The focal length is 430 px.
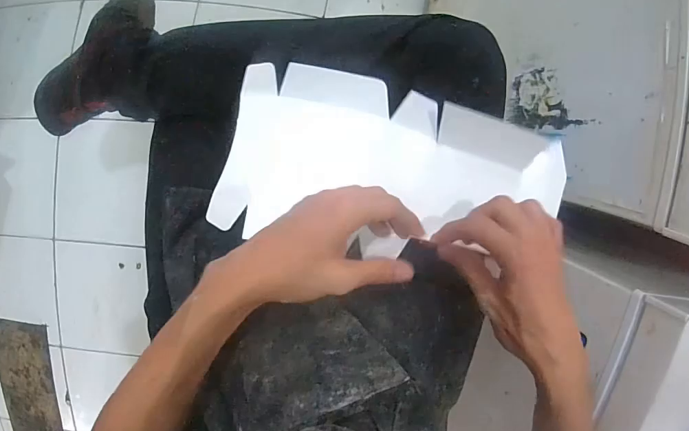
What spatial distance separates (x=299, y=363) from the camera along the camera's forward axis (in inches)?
12.43

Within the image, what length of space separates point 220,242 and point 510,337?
0.875ft

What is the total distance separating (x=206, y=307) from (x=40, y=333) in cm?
102.1

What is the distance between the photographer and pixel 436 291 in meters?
0.374

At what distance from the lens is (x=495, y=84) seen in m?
0.382

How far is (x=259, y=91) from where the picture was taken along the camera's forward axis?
1.276ft

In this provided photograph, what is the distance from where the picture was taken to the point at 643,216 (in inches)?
13.47

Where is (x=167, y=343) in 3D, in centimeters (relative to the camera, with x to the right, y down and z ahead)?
(-13.0, 8.9, 27.9)

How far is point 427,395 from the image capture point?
14.27 inches

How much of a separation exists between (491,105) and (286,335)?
0.920 ft

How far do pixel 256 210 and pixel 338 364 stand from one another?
0.530 ft

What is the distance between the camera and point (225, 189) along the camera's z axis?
395 millimetres

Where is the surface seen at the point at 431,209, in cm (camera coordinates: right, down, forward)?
(8.0, -0.7, 38.6)

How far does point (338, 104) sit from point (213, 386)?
27.7cm

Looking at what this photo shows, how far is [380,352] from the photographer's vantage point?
1.113 feet

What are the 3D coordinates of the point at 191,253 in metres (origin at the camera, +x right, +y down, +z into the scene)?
(-0.141, 0.032, 0.372)

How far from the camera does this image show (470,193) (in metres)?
0.381

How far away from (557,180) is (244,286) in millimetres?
304
